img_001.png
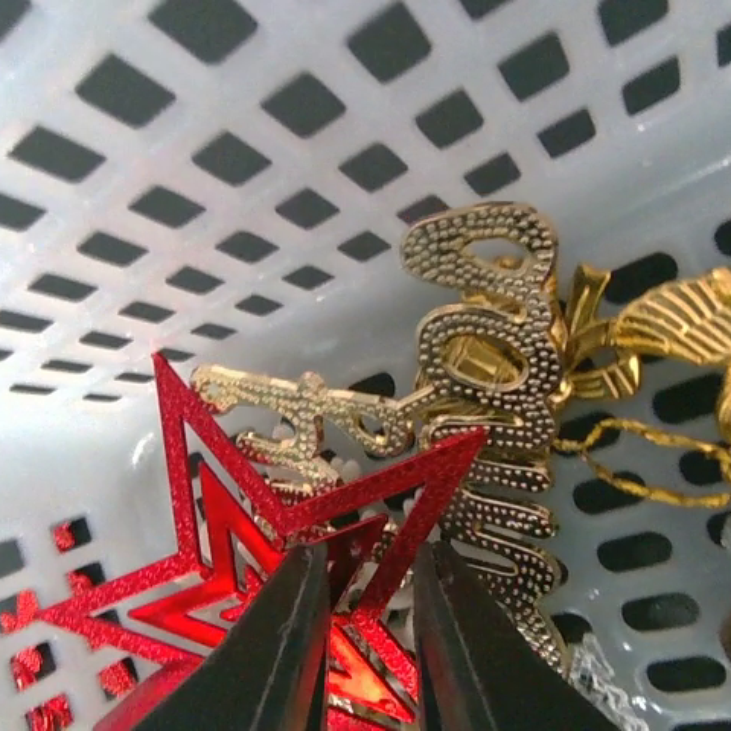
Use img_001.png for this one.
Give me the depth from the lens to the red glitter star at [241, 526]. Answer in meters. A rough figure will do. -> 0.10 m
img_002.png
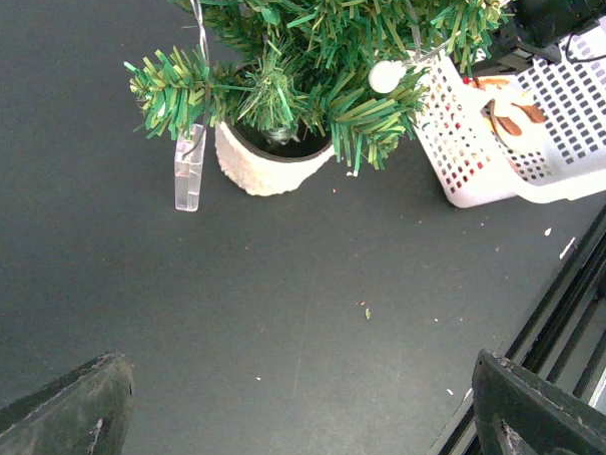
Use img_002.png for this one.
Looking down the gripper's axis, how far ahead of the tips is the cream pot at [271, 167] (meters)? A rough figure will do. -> 0.22 m
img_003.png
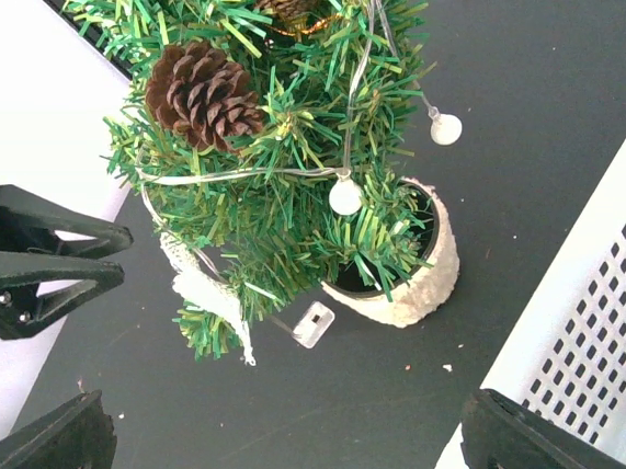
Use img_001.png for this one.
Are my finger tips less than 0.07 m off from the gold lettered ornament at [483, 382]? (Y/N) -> Y
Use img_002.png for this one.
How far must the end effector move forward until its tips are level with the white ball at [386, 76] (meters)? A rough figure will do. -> 0.14 m
